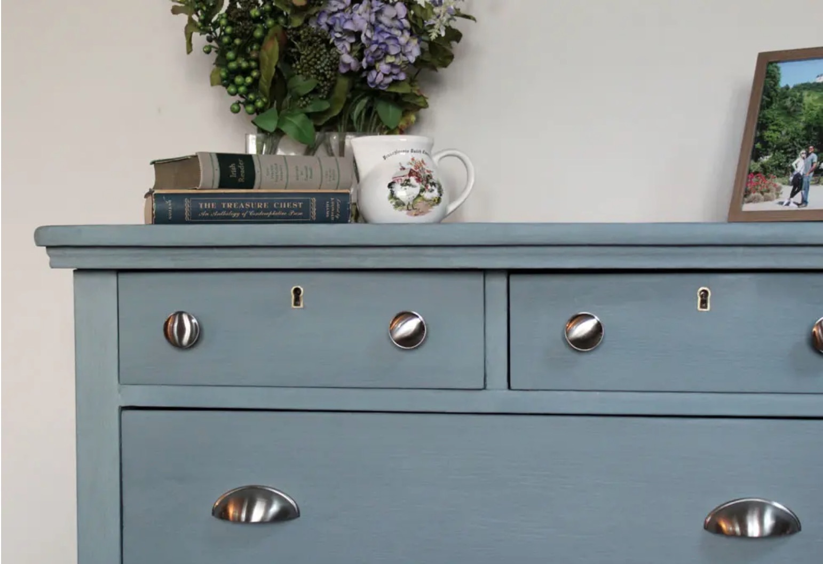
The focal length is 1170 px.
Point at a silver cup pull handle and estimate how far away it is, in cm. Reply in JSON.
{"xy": [751, 518], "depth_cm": 115.6}
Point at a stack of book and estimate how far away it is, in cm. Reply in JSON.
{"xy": [251, 188], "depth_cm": 126.8}
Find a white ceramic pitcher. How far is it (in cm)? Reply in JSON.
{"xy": [404, 179], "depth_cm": 129.6}
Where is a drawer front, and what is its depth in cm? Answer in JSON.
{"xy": [306, 331], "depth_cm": 119.7}
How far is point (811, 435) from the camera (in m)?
1.16
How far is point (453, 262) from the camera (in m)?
1.17
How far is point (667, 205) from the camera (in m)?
1.60
